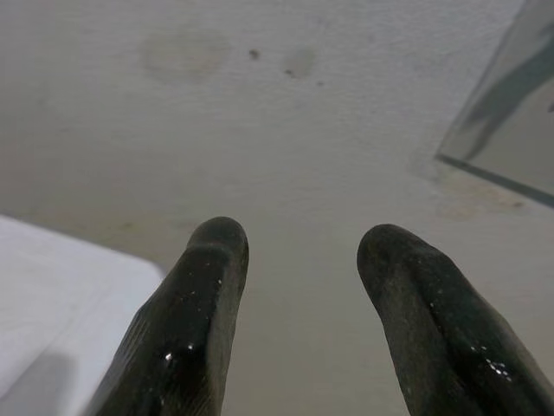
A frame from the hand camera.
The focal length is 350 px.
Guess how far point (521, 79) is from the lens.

It's roughly 10.6 in from the lens.

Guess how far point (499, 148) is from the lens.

It's roughly 11.6 in from the lens.

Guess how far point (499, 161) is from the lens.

It's roughly 11.8 in from the lens.

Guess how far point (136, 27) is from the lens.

It's roughly 11.9 in from the lens.

